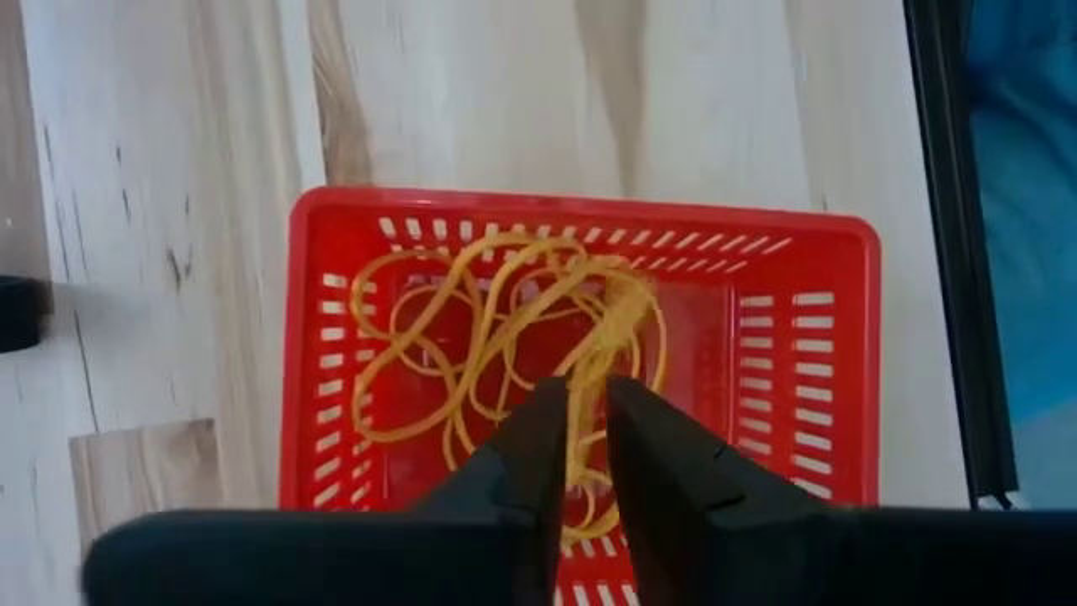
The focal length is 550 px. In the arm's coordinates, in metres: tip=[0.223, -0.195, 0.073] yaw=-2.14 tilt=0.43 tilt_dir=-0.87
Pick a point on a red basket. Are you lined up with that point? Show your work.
Red basket: at (764, 275)
Where the gripper would land: (540, 377)
Offset right in the image ≈ 0.072 m
Offset up in the image ≈ 0.034 m
Image right, in the arm's axes = (cos(yaw), sin(yaw)) = (cos(-2.14), sin(-2.14)) = (-0.539, -0.842)
Image up, in the arm's axes = (-sin(yaw), cos(yaw)) = (0.842, -0.539)
Move = offset right × image right + offset up × image up = 0.072 × (-0.539, -0.842) + 0.034 × (0.842, -0.539) = (-0.010, -0.079) m
Goal = tip + move = (0.223, -0.195) + (-0.010, -0.079) = (0.213, -0.274) m
Length of the move = √((-0.010)² + (-0.079)²) = 0.080 m
Lined up (within 0.02 m)? 0.080 ≥ 0.02, so no
